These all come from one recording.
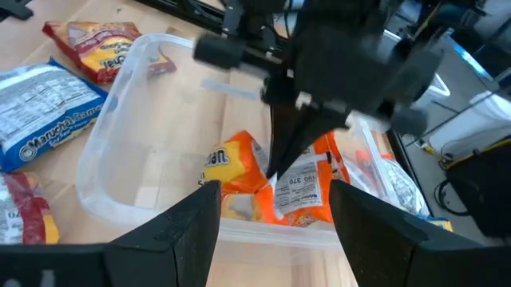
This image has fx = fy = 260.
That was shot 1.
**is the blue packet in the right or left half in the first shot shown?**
left

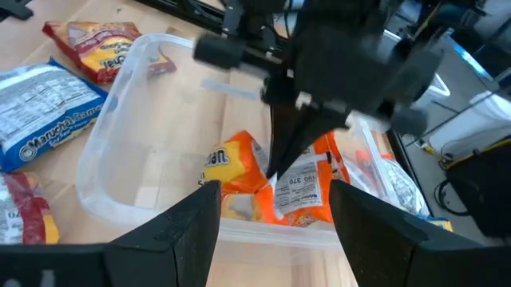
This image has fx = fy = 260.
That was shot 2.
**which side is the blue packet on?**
left

